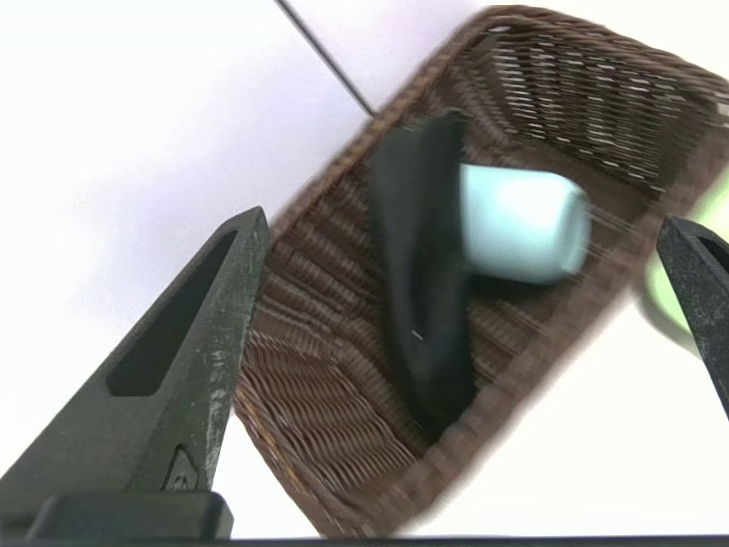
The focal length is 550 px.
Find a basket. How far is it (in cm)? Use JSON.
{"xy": [588, 105], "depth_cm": 34.4}
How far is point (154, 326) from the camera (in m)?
0.086
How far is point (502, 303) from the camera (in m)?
0.364
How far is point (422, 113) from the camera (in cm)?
36.1
